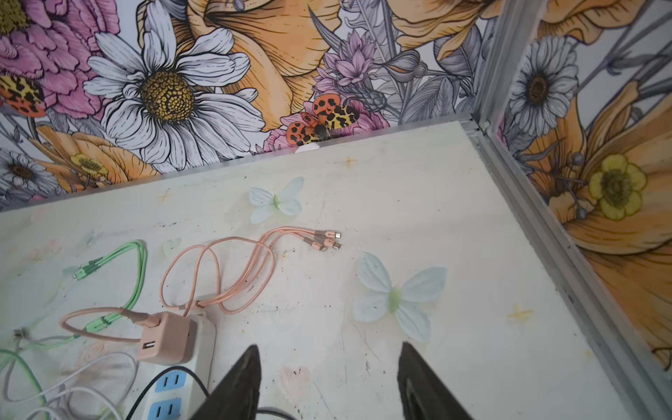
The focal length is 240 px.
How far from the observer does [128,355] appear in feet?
0.99

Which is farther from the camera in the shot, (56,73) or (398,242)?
(56,73)

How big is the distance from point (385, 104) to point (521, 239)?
1.012ft

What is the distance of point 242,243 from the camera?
1.206 ft

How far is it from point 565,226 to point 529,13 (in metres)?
0.28

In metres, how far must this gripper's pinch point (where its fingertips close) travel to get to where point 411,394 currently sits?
0.03

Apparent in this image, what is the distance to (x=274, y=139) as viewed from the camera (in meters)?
0.50

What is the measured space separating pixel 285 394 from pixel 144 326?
0.499 feet

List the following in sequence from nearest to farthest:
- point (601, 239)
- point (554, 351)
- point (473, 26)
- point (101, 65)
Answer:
point (554, 351), point (601, 239), point (473, 26), point (101, 65)

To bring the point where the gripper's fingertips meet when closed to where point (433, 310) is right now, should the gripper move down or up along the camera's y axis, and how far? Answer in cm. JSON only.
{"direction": "down", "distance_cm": 4.1}

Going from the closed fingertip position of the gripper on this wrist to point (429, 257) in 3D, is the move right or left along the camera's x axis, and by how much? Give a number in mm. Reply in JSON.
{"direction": "right", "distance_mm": 126}

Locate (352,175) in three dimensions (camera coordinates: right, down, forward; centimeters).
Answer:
(3.9, -7.4, 40.1)

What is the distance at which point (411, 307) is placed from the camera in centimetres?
26.7

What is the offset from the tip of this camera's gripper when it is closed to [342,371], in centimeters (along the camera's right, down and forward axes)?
(1.4, 9.6, 15.2)

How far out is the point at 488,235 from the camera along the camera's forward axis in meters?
0.29

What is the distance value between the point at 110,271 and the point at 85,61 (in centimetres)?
32.1

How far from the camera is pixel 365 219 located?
346 mm

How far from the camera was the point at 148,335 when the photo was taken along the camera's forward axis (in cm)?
22.7

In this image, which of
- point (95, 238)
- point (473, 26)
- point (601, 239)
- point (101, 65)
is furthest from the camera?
point (95, 238)

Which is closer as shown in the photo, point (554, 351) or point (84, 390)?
point (554, 351)

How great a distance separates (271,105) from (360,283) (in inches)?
13.70

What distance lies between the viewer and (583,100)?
0.28 meters

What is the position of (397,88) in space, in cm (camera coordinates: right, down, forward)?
(12.3, -22.6, 42.6)

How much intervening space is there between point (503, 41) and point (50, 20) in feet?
2.18

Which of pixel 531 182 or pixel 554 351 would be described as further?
pixel 531 182

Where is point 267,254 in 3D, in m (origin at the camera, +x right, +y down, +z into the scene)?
(-0.089, 0.044, 0.339)

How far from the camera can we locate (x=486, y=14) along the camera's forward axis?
348mm
